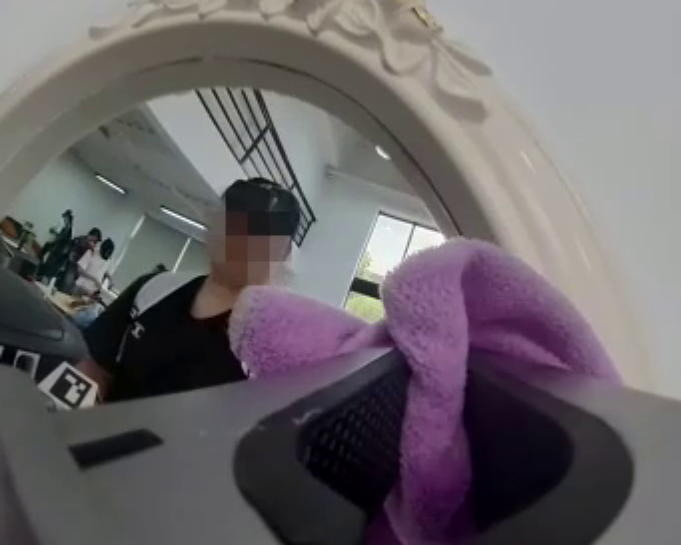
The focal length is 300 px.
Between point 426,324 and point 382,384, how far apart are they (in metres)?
0.02

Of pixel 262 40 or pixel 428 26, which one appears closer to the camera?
pixel 428 26

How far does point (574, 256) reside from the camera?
85mm

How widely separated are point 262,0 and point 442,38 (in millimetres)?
122

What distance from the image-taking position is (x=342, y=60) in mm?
139

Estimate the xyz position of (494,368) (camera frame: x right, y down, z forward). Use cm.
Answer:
(4.6, 3.2, 8.7)

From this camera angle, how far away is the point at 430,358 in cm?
9.6

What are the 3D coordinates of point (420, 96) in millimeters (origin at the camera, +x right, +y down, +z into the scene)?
(32, -78, 116)

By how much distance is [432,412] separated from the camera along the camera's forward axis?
0.10 metres

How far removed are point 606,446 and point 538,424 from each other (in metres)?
0.02

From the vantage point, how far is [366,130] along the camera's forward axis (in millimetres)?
169

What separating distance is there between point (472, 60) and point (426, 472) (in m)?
0.18

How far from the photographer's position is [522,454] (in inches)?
2.92

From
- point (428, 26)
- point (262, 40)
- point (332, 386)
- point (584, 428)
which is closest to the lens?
point (584, 428)

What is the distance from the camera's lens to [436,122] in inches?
4.35

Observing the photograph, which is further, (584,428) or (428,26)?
(428,26)

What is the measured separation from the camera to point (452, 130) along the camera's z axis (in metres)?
0.11

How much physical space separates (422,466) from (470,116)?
14.0 cm

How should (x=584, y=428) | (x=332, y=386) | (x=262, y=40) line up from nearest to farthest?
1. (x=584, y=428)
2. (x=332, y=386)
3. (x=262, y=40)

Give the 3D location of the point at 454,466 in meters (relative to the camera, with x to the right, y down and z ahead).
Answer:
(0.037, 0.074, 0.102)

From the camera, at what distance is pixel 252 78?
0.20 metres

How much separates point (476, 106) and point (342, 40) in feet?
0.28
